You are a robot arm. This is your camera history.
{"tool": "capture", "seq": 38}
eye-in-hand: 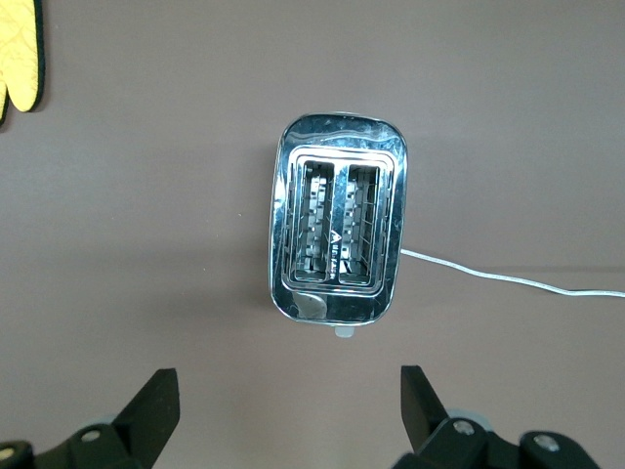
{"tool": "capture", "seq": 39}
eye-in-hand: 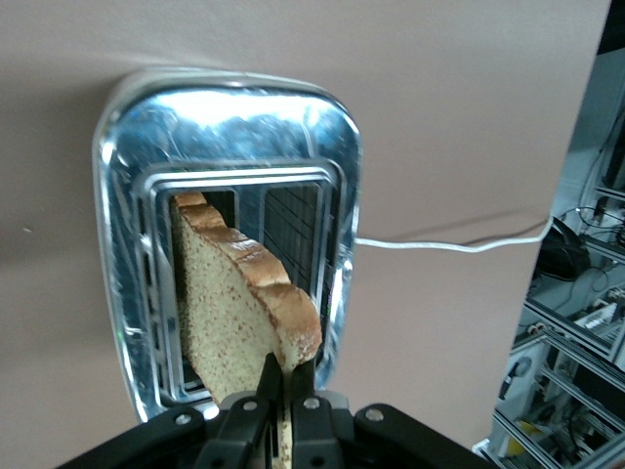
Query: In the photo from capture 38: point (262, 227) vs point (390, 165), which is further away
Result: point (262, 227)
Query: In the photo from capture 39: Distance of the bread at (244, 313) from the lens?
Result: 16.9 cm
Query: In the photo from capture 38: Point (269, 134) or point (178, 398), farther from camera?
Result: point (269, 134)
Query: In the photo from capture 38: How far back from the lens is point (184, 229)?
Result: 62.2 cm
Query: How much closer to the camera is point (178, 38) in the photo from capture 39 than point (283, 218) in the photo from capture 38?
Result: 12.0 cm
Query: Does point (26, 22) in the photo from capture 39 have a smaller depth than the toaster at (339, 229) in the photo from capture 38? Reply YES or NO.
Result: YES
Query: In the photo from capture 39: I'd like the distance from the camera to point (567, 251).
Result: 134.1 cm
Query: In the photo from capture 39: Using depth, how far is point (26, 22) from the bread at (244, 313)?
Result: 28.6 cm
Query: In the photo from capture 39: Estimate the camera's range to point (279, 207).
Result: 28.4 cm
